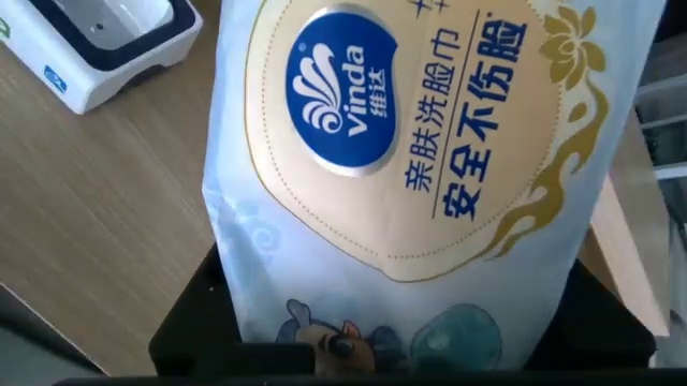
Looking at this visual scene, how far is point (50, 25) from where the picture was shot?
232mm

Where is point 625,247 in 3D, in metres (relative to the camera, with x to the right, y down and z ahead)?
(0.240, 0.048, 0.298)

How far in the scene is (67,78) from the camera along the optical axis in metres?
0.245

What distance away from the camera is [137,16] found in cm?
28.1

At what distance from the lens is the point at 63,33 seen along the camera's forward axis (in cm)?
23.6

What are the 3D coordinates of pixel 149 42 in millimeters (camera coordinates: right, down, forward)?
(-154, -118, 275)

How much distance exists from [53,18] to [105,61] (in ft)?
0.121

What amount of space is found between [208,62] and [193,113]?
0.180 ft

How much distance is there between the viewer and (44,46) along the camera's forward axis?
232 mm

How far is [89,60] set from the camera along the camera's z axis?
0.244 meters

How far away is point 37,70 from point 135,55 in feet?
0.221

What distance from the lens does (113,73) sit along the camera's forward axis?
0.830 feet

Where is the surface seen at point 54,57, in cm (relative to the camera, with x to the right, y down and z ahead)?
(-19.6, -9.1, 23.5)

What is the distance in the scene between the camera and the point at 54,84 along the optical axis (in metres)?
0.255

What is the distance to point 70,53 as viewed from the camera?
23.7 centimetres
